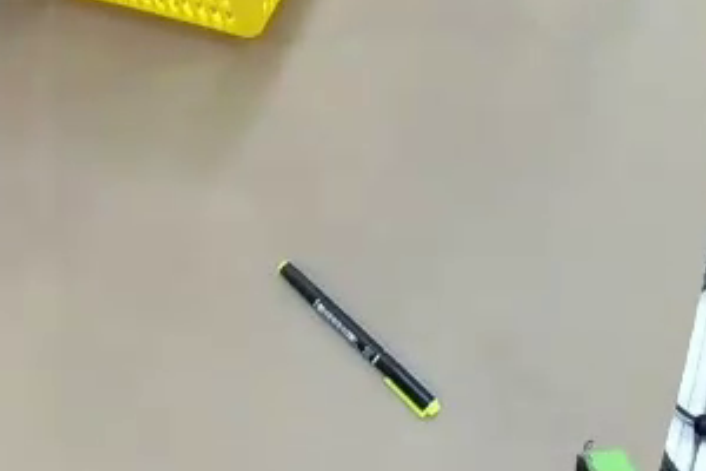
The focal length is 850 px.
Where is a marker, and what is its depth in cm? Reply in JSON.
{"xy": [410, 389], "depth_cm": 49.7}
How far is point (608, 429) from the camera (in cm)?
48.1
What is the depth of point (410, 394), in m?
0.497
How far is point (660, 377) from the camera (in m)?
0.491
